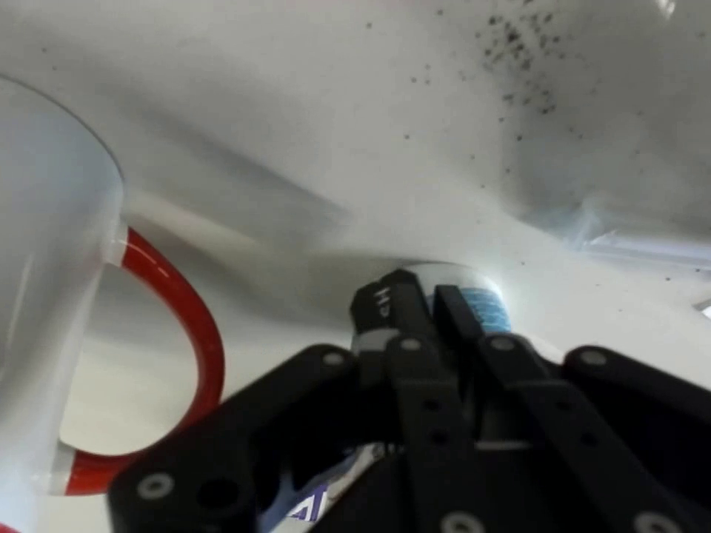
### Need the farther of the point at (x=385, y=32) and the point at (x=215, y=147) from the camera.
the point at (x=215, y=147)

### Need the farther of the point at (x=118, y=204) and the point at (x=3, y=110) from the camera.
the point at (x=118, y=204)

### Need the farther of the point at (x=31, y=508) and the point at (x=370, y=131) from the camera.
the point at (x=370, y=131)

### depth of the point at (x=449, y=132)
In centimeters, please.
15.7 cm

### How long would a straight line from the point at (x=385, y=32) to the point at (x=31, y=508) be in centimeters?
13.3 cm

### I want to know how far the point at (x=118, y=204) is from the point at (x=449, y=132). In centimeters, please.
10.4 cm

